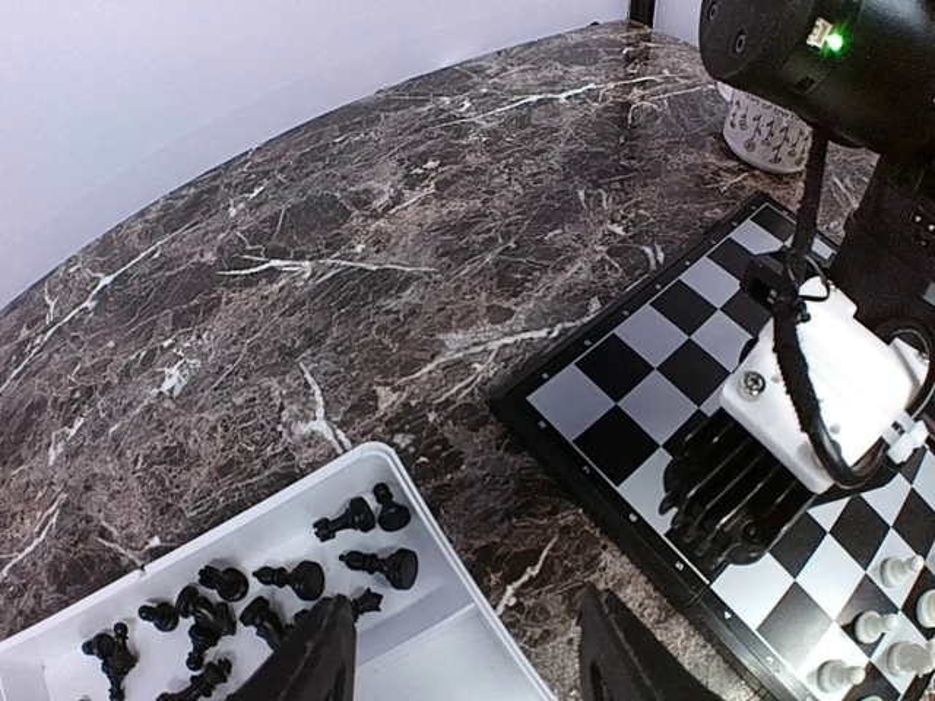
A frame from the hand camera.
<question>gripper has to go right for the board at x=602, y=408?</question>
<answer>Yep</answer>
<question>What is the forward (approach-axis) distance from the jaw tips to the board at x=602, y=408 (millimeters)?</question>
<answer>About 148 millimeters.</answer>
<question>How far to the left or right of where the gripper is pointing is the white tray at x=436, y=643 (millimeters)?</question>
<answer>Best guess: 11 millimeters left.</answer>
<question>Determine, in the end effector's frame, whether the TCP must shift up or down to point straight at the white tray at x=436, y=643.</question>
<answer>The gripper should go down.</answer>
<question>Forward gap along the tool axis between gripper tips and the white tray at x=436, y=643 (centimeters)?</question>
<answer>Estimated 6.6 centimeters.</answer>
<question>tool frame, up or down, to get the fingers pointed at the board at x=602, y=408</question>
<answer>Move down.</answer>
